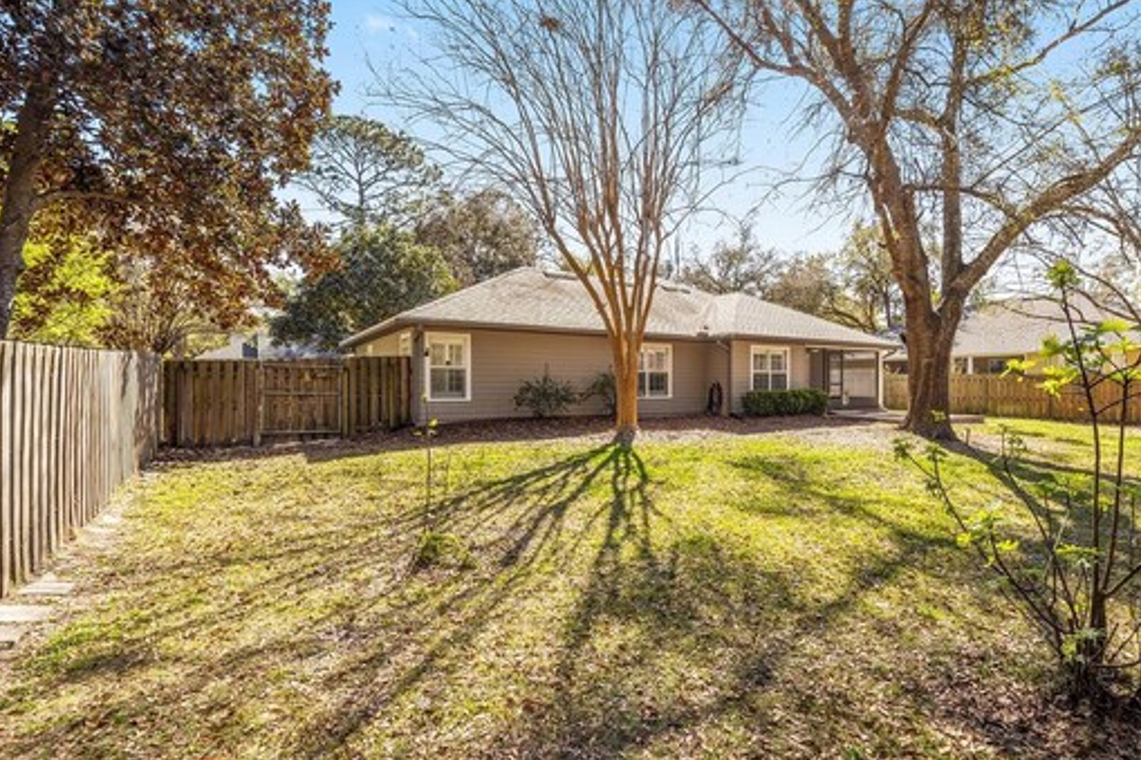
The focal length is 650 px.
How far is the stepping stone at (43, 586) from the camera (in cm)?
436.7
